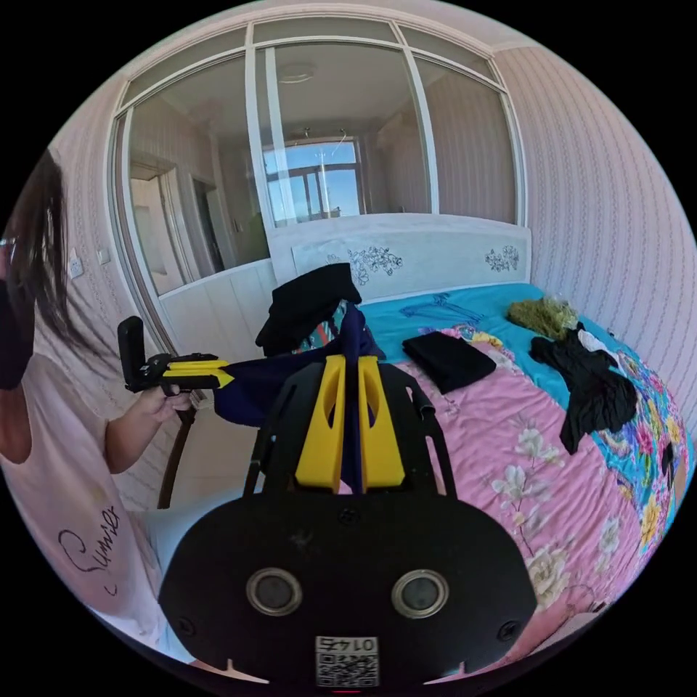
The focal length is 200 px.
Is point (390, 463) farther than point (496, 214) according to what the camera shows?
No

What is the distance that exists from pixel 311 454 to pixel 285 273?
3.593ft

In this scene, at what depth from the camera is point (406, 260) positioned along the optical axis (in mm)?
1085

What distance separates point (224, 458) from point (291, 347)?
4.007 feet

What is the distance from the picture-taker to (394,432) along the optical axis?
0.07m

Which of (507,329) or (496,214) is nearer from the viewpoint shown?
(507,329)

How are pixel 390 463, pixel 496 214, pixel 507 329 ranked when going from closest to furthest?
pixel 390 463 < pixel 507 329 < pixel 496 214

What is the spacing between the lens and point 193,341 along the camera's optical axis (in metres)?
1.21

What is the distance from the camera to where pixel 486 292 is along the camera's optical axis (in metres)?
1.18

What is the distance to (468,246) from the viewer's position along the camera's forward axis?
3.624 ft

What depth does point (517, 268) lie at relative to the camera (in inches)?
48.69

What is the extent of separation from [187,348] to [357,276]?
4.255 feet

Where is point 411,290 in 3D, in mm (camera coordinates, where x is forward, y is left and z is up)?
(1179, -371, 407)

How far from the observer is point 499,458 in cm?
41.4

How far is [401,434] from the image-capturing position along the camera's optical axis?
2.83 inches

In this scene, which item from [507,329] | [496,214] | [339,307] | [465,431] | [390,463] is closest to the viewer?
[390,463]

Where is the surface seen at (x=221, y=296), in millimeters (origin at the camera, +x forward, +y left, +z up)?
(1113, 823, 381)

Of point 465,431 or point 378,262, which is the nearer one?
point 465,431

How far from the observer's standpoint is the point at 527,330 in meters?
0.84

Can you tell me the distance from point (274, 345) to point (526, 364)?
997 mm

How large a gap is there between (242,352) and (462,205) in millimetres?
1867

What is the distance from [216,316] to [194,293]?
214mm

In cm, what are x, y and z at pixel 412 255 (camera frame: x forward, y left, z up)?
(107.9, -35.9, 58.8)
